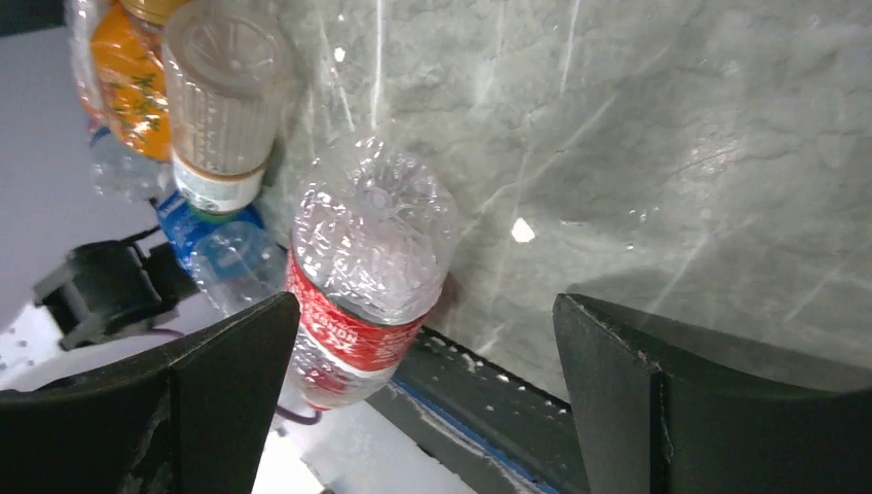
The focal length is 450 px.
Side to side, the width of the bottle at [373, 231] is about 0.062m.
